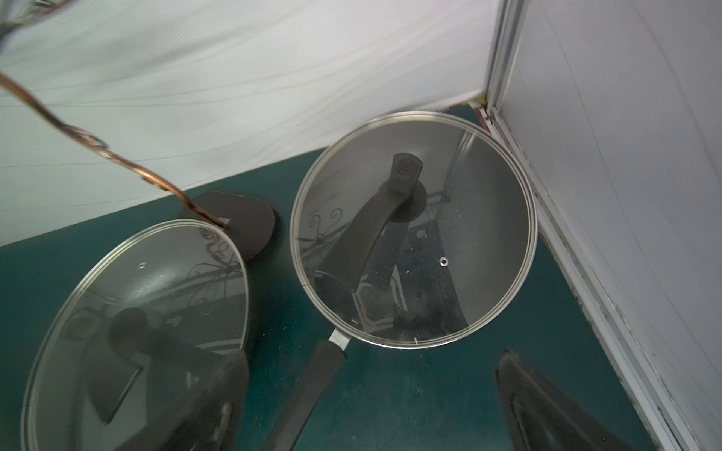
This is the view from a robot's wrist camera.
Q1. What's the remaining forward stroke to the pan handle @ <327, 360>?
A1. 4.8 in

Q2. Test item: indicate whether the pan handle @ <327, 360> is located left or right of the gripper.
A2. Left

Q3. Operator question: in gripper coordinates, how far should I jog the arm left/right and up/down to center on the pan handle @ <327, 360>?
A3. Left: 1.7 in and down: 6.4 in

